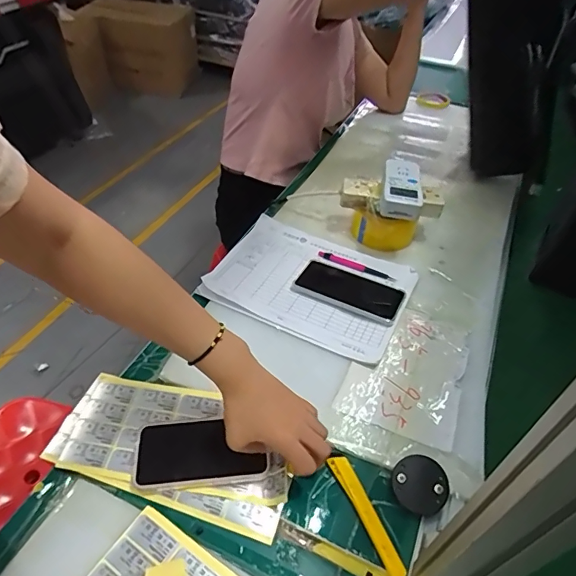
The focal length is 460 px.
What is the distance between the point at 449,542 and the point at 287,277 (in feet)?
1.47

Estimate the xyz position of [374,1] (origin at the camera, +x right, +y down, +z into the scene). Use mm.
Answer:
(135, -445, 712)

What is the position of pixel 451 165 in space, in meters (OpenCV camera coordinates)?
(0.366, -0.273, 1.024)

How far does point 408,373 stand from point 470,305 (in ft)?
0.62

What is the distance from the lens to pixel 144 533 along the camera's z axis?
0.46 metres

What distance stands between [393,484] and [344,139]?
2.869ft

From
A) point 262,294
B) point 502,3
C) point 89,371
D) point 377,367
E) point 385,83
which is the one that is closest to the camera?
point 377,367

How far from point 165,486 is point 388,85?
3.513 feet

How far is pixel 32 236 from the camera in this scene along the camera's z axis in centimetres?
34.6

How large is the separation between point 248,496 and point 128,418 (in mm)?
175

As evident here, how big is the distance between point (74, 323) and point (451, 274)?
52.86 inches

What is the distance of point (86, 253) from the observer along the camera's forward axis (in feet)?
1.26

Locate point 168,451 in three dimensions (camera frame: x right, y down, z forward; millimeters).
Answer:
(-137, 187, 523)

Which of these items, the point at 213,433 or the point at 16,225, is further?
the point at 213,433

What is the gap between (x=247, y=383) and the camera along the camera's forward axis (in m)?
0.47

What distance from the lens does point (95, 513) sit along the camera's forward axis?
0.47 meters

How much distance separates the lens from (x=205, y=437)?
536mm

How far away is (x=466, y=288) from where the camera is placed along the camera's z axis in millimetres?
731

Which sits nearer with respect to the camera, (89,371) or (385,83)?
(385,83)

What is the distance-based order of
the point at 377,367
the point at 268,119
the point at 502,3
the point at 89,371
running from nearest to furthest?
the point at 377,367
the point at 502,3
the point at 268,119
the point at 89,371

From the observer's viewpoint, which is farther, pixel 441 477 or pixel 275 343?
pixel 275 343

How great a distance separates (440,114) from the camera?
120.5 centimetres

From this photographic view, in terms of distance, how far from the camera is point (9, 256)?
0.37m
